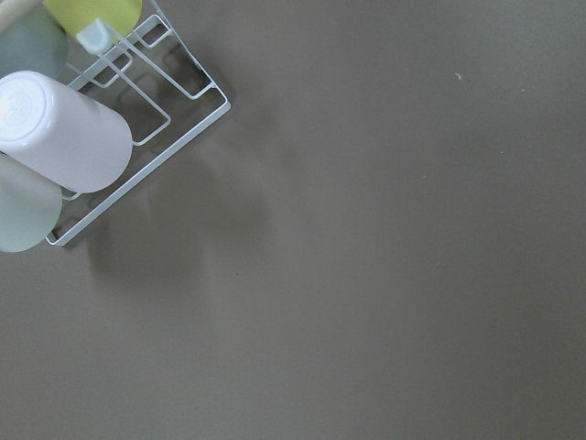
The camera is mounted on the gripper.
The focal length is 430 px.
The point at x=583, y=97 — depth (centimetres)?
39.6cm
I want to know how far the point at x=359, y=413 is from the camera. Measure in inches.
14.9in
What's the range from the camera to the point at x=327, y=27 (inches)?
17.2in
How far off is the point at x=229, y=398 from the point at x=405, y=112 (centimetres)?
31.8cm
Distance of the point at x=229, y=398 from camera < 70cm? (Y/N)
Y
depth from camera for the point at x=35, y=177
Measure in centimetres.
32.6cm
